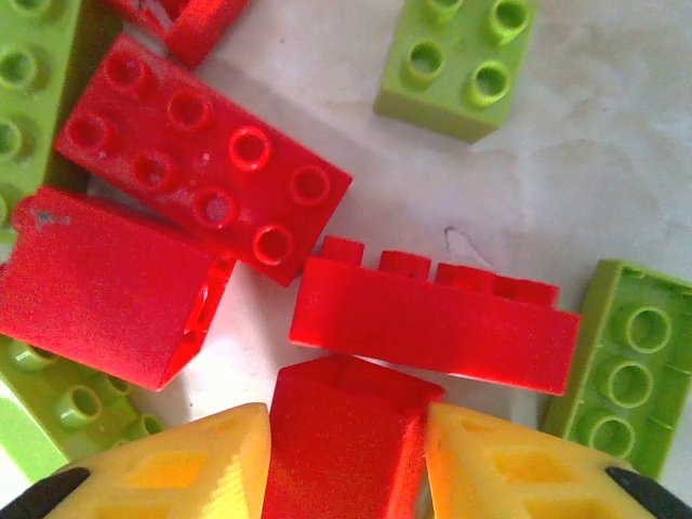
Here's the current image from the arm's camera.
Query: Along the viewing direction, how far away is the red brick at <343, 421>? Answer in cm.
Result: 9.0 centimetres.
Query: Distance of the spot at <580, 334> from the lens? Answer in cm.
Result: 12.0 centimetres.
Query: Depth-wise, which is further back, the spot at <553, 26> or the spot at <132, 185>?
Result: The spot at <553, 26>.
Query: Measure the straight-line distance from the red brick at <343, 421> to the spot at <575, 422>. Answer in cm.
Result: 7.2 centimetres.
Query: quick q: the spot at <233, 358> under 5 centimetres from the cam?
Result: No.
Query: Could you tell me how far apart the spot at <628, 454> and the spot at <233, 358> really are? Answer in cm.
Result: 11.5 centimetres.
Query: camera to the spot at <628, 454> distance pls
Answer in cm.
Result: 11.8 centimetres.
